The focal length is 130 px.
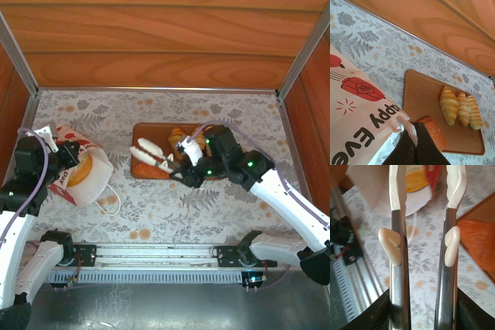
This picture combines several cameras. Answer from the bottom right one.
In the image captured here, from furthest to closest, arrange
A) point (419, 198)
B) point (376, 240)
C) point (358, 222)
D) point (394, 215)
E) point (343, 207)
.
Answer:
point (343, 207)
point (358, 222)
point (376, 240)
point (419, 198)
point (394, 215)

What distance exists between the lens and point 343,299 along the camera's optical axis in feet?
1.330

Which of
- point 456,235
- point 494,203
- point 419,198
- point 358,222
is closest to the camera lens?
point 456,235

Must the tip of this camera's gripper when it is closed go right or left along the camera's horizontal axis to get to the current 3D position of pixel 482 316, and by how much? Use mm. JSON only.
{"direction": "right", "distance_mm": 22}

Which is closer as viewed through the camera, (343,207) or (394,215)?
(394,215)

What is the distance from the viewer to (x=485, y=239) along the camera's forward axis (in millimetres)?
274

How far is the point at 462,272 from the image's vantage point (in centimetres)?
31.1

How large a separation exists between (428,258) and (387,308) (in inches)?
11.26

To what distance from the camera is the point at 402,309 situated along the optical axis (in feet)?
0.242

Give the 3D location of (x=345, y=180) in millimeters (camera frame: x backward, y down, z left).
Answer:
(-639, -310, 311)

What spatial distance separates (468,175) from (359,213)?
401mm

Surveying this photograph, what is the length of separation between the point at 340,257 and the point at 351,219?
0.154 metres

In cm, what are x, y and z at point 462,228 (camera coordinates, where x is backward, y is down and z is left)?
(-31.6, -4.7, -12.0)

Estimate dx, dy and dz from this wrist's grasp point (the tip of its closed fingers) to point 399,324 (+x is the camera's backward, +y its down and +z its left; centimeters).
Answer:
(2.3, 0.8, 1.4)

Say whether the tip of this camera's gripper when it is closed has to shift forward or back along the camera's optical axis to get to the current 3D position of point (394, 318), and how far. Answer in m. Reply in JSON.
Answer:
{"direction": "back", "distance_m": 0.022}

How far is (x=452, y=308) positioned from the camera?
0.071 m

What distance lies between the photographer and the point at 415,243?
0.385m

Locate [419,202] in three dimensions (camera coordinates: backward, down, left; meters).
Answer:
(-0.382, -0.127, -0.020)

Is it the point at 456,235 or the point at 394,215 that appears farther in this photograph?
the point at 394,215

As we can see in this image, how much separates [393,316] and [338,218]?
0.576 m

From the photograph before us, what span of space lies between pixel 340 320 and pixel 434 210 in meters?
0.418

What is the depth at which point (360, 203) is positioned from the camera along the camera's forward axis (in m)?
0.538

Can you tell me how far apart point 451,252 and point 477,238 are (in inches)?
9.46

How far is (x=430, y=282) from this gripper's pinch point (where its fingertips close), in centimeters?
24.5

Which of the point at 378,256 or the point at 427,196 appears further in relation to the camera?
the point at 378,256

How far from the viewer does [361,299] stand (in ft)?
1.256

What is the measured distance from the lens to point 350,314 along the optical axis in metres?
0.380
